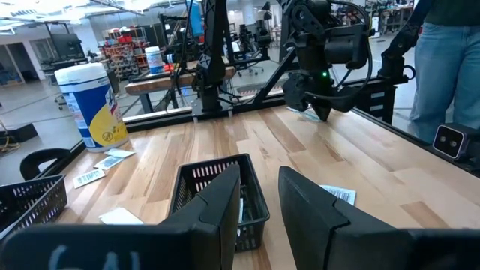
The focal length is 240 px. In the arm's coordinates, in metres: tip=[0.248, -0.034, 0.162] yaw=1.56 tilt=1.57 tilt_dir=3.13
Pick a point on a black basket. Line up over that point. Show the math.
Black basket: pixel (197, 173)
Going straight down, the gripper lands: below the picture
Error right in the picture ≈ -0.101 m
Error up in the picture ≈ 0.246 m
Picture right, in the arm's axes = (cos(yaw), sin(yaw)) = (cos(1.56), sin(1.56)) = (0.011, 1.000)
Picture up, in the arm's axes = (-sin(yaw), cos(yaw)) = (-1.000, 0.011)
Move = error right × picture right + error up × picture up = -0.101 × (0.011, 1.000) + 0.246 × (-1.000, 0.011) = (-0.247, -0.098) m
Goal = tip + move = (0.248, -0.034) + (-0.247, -0.098) = (0.001, -0.132) m
Distance to move = √((-0.247)² + (-0.098)²) = 0.266 m
Lined up already (within 0.02 m)? 0.266 ≥ 0.02, so no
